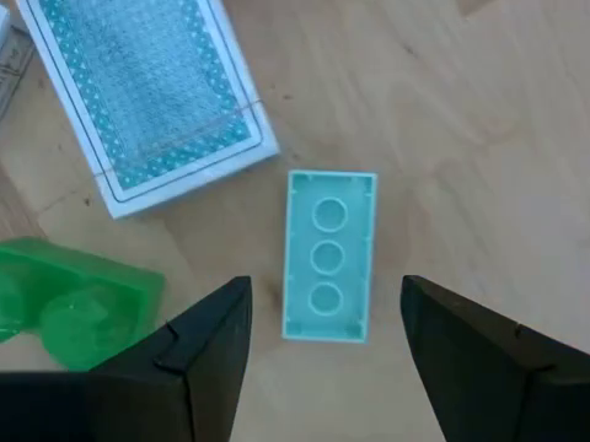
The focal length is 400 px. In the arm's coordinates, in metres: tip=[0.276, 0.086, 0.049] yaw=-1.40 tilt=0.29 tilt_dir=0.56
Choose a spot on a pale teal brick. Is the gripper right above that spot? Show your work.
Pale teal brick: pixel (330, 253)
Going straight down, the gripper lands at: (326, 268)
Offset right in the image ≈ 0.001 m
Offset up in the image ≈ 0.005 m
Image right, in the arm's axes = (cos(yaw), sin(yaw)) = (cos(-1.40), sin(-1.40)) = (0.170, -0.985)
Image up, in the arm's axes = (-sin(yaw), cos(yaw)) = (0.985, 0.170)
Move = offset right · image right + offset up · image up = 0.001 · (0.170, -0.985) + 0.005 · (0.985, 0.170) = (0.005, 0.000) m
Target = tip + move = (0.276, 0.086) + (0.005, 0.000) = (0.281, 0.086) m
Length of the move = √(0.005² + 0.000²) = 0.005 m
Lined up (within 0.02 m)? 0.005 < 0.02, so yes
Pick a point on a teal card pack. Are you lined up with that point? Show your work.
Teal card pack: pixel (143, 91)
Going straight down, the gripper lands at: (326, 268)
Offset right in the image ≈ -0.065 m
Offset up in the image ≈ 0.061 m
Image right, in the arm's axes = (cos(yaw), sin(yaw)) = (cos(-1.40), sin(-1.40)) = (0.170, -0.985)
Image up, in the arm's axes = (-sin(yaw), cos(yaw)) = (0.985, 0.170)
Move = offset right · image right + offset up · image up = -0.065 · (0.170, -0.985) + 0.061 · (0.985, 0.170) = (0.049, 0.074) m
Target = tip + move = (0.276, 0.086) + (0.049, 0.074) = (0.325, 0.160) m
Length of the move = √(0.049² + 0.074²) = 0.089 m
Lined up (within 0.02 m)? 0.089 ≥ 0.02, so no
